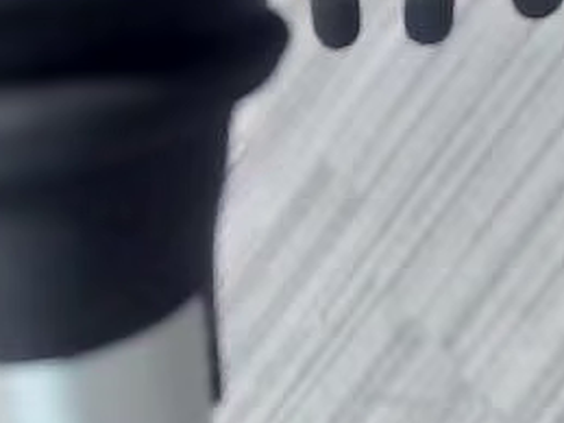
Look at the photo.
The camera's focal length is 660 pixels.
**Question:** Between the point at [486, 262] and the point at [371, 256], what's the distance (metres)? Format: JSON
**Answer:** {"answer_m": 0.161}

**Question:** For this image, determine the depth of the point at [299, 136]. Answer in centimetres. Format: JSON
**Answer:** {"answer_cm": 99.3}

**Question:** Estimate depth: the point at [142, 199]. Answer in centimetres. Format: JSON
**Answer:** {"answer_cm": 6.0}

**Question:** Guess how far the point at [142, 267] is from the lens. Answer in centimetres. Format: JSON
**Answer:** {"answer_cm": 6.3}

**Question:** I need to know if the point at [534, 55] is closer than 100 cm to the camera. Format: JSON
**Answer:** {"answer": true}

